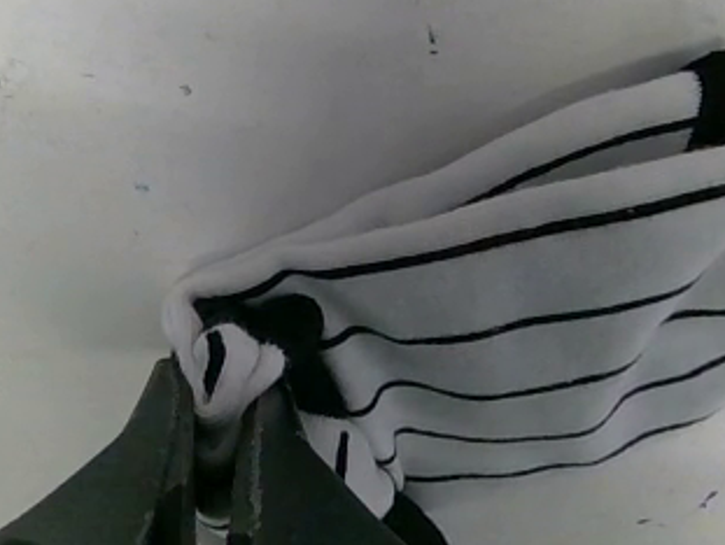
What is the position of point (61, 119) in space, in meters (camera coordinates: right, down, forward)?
(-0.042, -0.021, 0.124)

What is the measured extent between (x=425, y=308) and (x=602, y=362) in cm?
3.4

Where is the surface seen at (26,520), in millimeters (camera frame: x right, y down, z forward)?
(-31, 23, 81)

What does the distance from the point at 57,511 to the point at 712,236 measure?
4.22 inches

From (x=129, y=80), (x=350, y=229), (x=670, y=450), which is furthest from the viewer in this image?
(x=670, y=450)

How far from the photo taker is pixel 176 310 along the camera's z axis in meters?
0.146

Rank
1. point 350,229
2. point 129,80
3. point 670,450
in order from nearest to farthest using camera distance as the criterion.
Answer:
point 129,80
point 350,229
point 670,450

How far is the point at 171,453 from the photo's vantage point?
0.100 meters

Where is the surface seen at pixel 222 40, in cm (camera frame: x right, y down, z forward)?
(-1.9, -3.2, 12.3)

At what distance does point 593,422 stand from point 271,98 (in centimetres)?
9.0

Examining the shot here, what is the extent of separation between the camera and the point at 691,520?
0.231 meters

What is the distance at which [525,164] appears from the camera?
0.144 m

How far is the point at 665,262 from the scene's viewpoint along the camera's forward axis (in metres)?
0.148

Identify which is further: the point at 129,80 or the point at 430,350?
the point at 430,350

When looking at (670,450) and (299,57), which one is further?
(670,450)

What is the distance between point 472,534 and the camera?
213 millimetres

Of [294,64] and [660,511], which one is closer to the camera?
[294,64]

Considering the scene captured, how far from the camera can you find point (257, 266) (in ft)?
0.476

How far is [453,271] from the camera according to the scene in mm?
149

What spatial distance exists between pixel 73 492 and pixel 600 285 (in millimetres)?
94

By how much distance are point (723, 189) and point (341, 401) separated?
71mm

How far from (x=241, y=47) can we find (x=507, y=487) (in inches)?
4.71

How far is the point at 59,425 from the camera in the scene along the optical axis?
0.162 m
